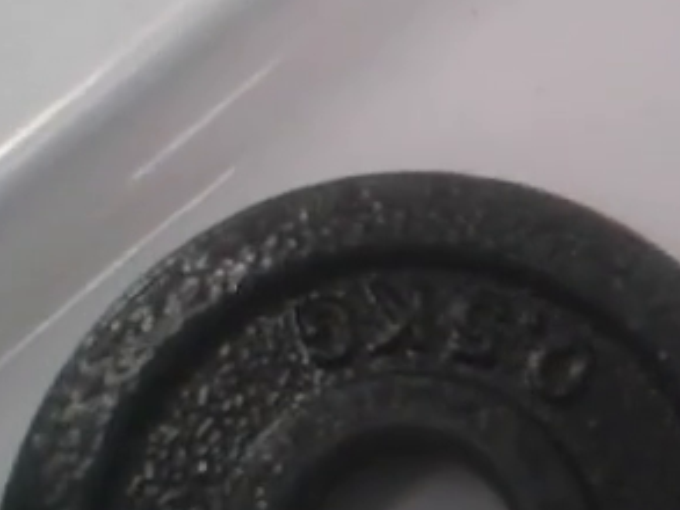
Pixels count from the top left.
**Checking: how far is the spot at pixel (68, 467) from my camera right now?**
about 13.1cm

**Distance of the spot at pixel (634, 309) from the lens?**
about 13.0cm

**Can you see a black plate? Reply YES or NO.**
YES

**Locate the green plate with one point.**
not in the image

